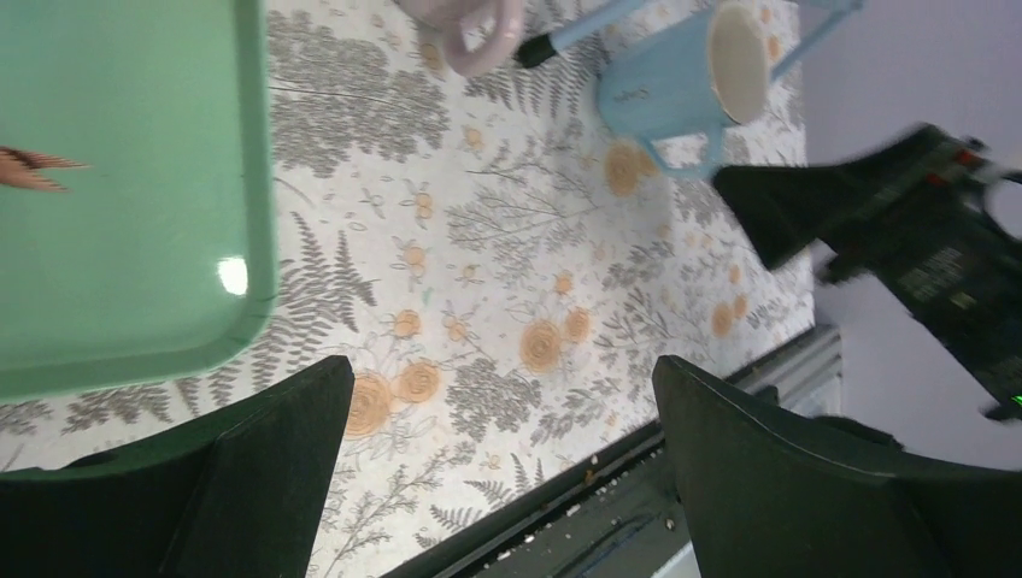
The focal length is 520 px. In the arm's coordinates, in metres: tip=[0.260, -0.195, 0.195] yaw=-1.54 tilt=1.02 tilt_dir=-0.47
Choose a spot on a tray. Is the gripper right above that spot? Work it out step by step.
Tray: pixel (140, 259)
Where the gripper would land: (308, 319)
Error right in the picture ≈ -0.078 m
Error up in the picture ≈ 0.031 m
Picture right, in the arm's axes = (cos(yaw), sin(yaw)) = (cos(-1.54), sin(-1.54)) = (0.031, -1.000)
Picture up, in the arm's axes = (-sin(yaw), cos(yaw)) = (1.000, 0.031)
Move = error right · picture right + error up · picture up = -0.078 · (0.031, -1.000) + 0.031 · (1.000, 0.031) = (0.029, 0.079) m
New position = tip + move = (0.260, -0.195) + (0.029, 0.079) = (0.289, -0.116) m
Distance to move = √(0.029² + 0.079²) = 0.084 m
Lined up (within 0.02 m)? 0.084 ≥ 0.02, so no
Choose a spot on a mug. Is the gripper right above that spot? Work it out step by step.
Mug: pixel (686, 83)
Where the gripper would land: (308, 319)
Error right in the picture ≈ 0.222 m
Error up in the picture ≈ 0.156 m
Picture right, in the arm's axes = (cos(yaw), sin(yaw)) = (cos(-1.54), sin(-1.54)) = (0.031, -1.000)
Picture up, in the arm's axes = (-sin(yaw), cos(yaw)) = (1.000, 0.031)
Move = error right · picture right + error up · picture up = 0.222 · (0.031, -1.000) + 0.156 · (1.000, 0.031) = (0.163, -0.217) m
New position = tip + move = (0.260, -0.195) + (0.163, -0.217) = (0.423, -0.412) m
Distance to move = √(0.163² + (-0.217)²) = 0.271 m
Lined up (within 0.02 m)? 0.271 ≥ 0.02, so no
